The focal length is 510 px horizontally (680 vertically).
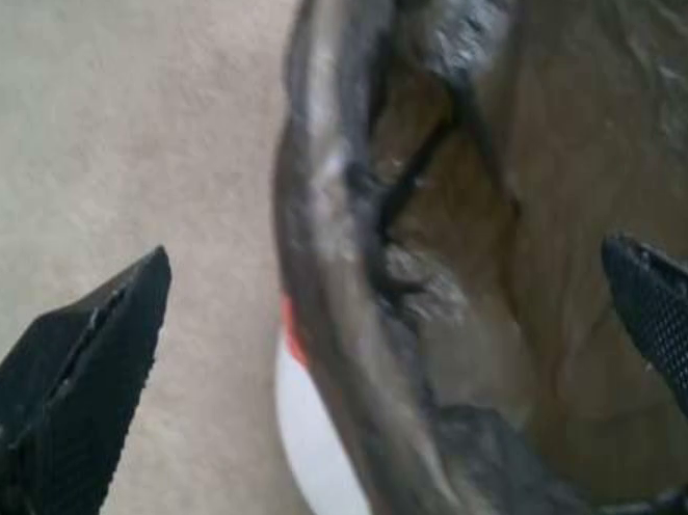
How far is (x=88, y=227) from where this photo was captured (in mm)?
377

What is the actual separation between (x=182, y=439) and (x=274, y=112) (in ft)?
0.74

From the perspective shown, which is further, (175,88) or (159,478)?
(175,88)

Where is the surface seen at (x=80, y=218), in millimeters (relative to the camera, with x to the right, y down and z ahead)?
(-198, -22, 378)

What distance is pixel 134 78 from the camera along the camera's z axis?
1.415 ft

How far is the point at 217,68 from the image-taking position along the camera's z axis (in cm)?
45.6

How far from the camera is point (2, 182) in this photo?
371 mm

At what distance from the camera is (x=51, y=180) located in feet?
1.25

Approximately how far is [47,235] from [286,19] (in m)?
0.27

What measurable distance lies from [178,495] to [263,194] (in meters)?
0.18

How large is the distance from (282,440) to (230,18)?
0.30 m

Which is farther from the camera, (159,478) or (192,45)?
(192,45)

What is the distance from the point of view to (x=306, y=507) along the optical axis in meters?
0.35

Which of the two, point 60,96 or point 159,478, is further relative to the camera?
point 60,96

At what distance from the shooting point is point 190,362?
1.188 ft

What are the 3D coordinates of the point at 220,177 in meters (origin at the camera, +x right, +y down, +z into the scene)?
(-0.102, -0.050, 0.419)

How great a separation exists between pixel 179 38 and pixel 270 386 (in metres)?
0.26

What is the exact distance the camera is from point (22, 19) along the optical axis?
424 mm

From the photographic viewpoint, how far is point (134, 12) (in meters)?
0.46

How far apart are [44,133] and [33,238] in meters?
0.07

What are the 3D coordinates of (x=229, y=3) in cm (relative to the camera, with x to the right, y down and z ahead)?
(-11.1, -18.5, 48.5)
